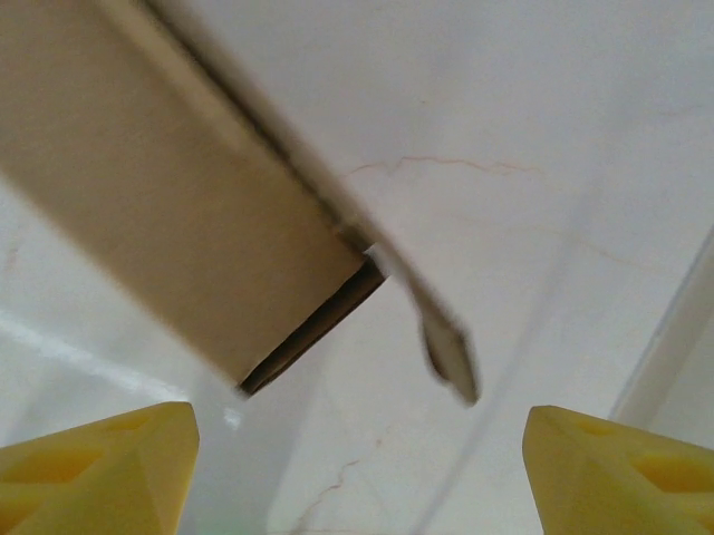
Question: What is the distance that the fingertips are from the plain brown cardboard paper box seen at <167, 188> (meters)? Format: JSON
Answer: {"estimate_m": 0.072}

